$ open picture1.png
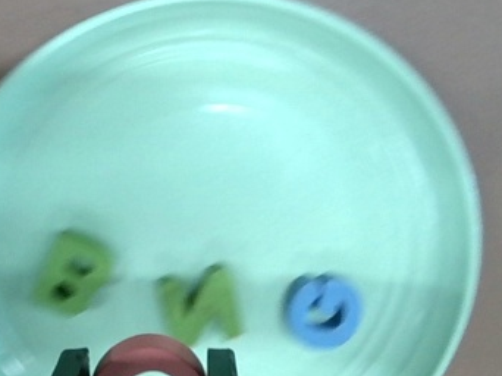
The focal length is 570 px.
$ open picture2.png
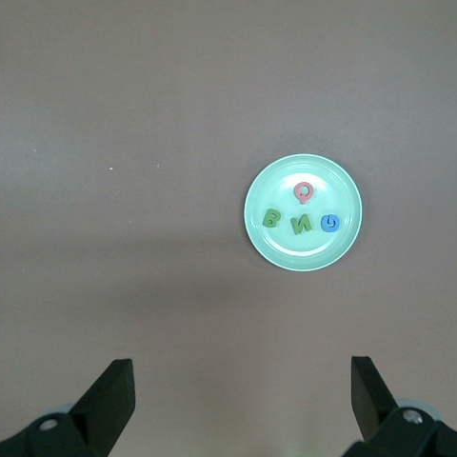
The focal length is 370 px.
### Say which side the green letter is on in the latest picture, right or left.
Right.

